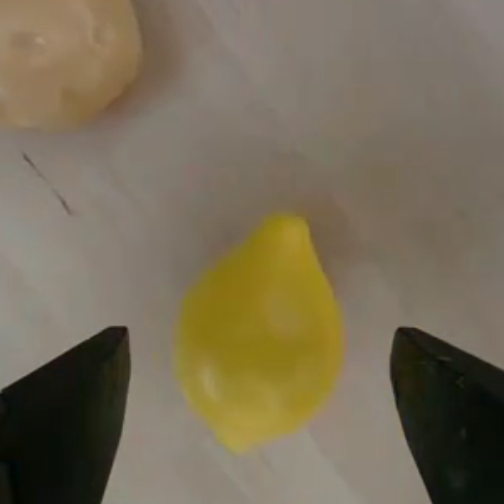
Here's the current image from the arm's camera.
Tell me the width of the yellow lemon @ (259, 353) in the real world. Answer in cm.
4.2 centimeters

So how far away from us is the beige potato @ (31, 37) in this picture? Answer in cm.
11.5 centimeters

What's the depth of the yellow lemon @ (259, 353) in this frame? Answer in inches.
4.8 inches

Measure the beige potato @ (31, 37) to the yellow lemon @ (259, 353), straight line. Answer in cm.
8.5 centimeters

